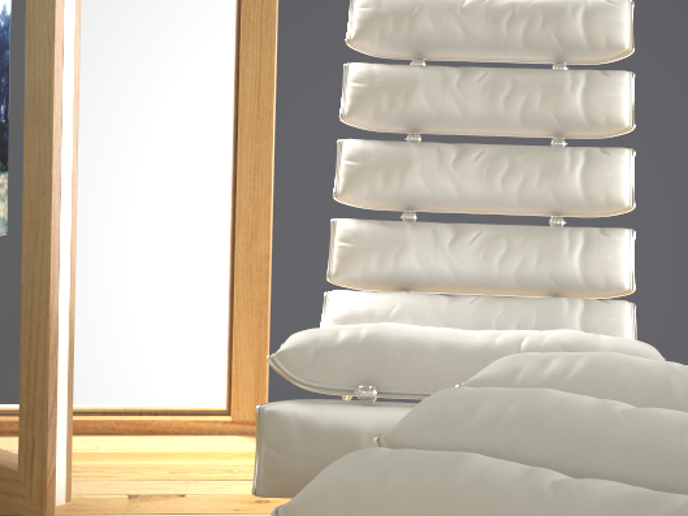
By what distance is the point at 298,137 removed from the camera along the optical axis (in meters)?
2.62

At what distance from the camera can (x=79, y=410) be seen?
2.69 m

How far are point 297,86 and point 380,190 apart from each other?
554mm

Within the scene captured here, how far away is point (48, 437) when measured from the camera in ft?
6.45

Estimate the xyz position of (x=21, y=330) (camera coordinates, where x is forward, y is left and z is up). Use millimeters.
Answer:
(1998, 535, -120)

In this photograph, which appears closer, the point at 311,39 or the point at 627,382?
the point at 627,382

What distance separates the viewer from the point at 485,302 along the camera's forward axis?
2045 millimetres

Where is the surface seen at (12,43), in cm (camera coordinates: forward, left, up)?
(201, 56, 37)

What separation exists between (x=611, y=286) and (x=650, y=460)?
1.14m

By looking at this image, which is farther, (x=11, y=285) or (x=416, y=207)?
(x=416, y=207)

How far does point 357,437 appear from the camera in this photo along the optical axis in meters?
1.51

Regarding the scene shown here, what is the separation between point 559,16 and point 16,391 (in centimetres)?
120

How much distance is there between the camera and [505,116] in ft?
7.12

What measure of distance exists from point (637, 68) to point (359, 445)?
1482 mm

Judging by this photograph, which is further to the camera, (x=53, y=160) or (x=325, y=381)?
(x=53, y=160)

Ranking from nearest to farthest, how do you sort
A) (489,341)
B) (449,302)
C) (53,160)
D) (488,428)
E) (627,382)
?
(488,428), (627,382), (489,341), (53,160), (449,302)

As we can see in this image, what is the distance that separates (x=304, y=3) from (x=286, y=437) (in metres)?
1.34

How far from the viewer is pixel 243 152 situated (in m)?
2.60

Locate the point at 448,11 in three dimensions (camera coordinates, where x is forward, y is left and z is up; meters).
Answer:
(2.23, -0.20, 0.48)

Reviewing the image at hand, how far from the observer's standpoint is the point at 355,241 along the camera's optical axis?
2125mm

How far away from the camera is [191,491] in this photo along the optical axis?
221cm

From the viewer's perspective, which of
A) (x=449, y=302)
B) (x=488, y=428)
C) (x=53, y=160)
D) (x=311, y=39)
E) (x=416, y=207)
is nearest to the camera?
(x=488, y=428)

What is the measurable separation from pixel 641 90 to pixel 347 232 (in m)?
0.92
